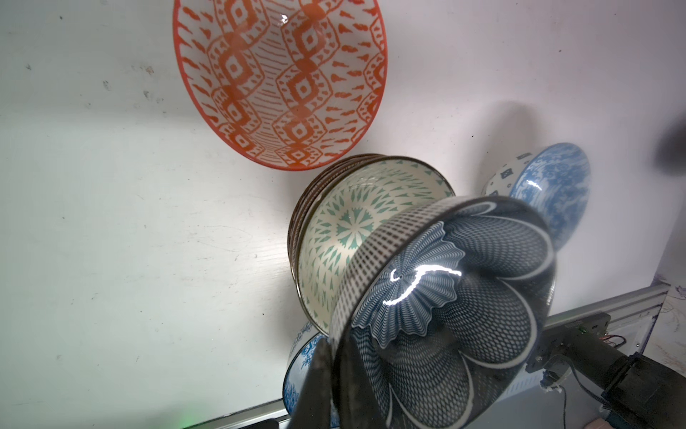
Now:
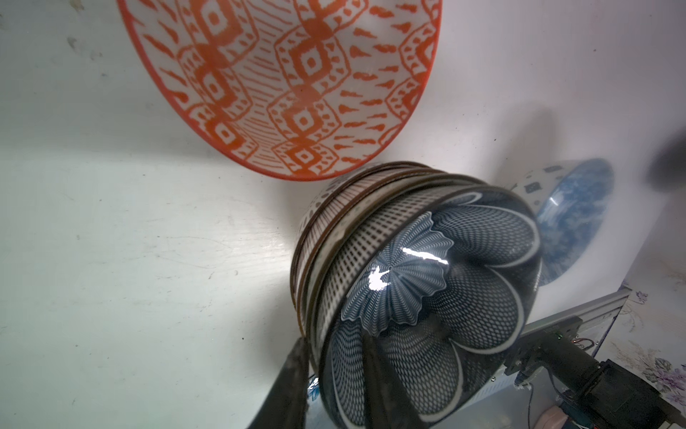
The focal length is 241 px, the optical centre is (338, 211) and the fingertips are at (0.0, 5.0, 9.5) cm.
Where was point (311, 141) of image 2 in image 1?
[304, 145]
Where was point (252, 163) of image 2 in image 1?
[260, 159]
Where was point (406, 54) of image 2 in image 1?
[368, 76]
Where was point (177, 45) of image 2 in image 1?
[211, 88]
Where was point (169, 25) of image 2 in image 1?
[206, 77]
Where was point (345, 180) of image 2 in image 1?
[329, 172]
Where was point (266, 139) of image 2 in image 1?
[271, 145]
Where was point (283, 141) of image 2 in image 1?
[283, 146]
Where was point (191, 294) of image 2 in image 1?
[222, 273]
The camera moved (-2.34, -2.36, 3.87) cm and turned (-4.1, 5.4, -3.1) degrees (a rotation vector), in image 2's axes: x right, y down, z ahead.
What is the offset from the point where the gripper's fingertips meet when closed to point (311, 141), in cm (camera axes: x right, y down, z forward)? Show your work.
Same point in image 1: (304, 145)
Lens distortion: small
Without the rotation = (304, 145) rotated by (4.1, -5.4, 3.1) degrees = (284, 122)
Shift in x = 284 − 311 = -27 px
Pixels from centre = 284 − 338 = -54 px
Depth = (focal length × move right − pixels from centre × move ahead) ÷ shift = (241 × (-2.34) − (-54) × 3.87) ÷ (-27) = (-563.94 − (-208.98)) ÷ (-27) = -354.96 ÷ (-27) = 13.1 cm
Right of the camera ≈ -1.5 cm
Down from the camera ≈ -3.6 cm
From the fingertips = (right, down, depth) − fingertips = (-1.5, -3.6, 13.1) − (0.0, 5.0, 9.5) = (-1.5, -8.6, 3.6) cm
Between the fingers? no
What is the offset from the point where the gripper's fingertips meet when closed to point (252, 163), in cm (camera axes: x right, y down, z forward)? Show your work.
Same point in image 1: (260, 159)
Lens distortion: small, but non-square pixels can throw off triangulation
Estimated depth ≈ 9.8 cm
Right of the camera = (x − centre x) × depth ÷ focal length = (252 − 338) × 9.8 ÷ 241 = -3.5 cm
Down from the camera = (y − centre y) × depth ÷ focal length = (163 − 211) × 9.8 ÷ 241 = -2.0 cm
From the fingertips = (right, down, depth) − fingertips = (-3.5, -2.0, 9.8) − (0.0, 5.0, 9.5) = (-3.5, -7.0, 0.3) cm
Between the fingers? no
